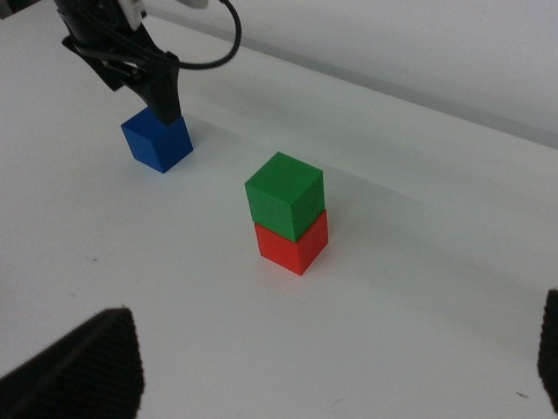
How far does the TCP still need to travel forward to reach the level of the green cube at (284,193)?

Approximately 31.9 cm.

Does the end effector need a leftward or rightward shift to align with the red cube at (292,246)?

Left.

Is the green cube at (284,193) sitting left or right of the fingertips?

Left.

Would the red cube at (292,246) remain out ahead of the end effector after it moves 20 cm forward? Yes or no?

Yes.

